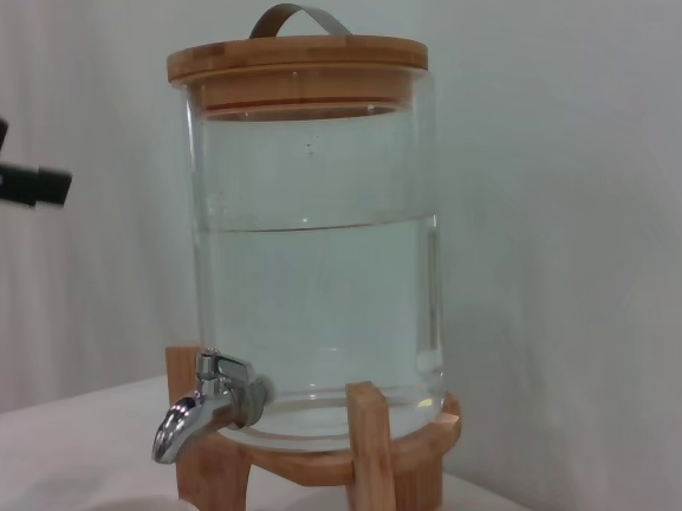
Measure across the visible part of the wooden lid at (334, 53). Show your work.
Physical size ≈ 14.3 cm
Opposite edges: (168, 62), (426, 49)
Size in pixels = √((426 - 168)² + (62 - 49)²) = 258 px
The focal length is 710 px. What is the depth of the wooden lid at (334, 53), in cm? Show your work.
Depth = focal length × physical size / size in pixels = 710 × 14.3 / 258 = 39.4 cm
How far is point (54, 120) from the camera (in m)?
1.169
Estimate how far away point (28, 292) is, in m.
1.390
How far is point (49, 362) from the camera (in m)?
1.346
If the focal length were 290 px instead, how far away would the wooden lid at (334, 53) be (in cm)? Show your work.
Depth = focal length × physical size / size in pixels = 290 × 14.3 / 258 = 16.1 cm
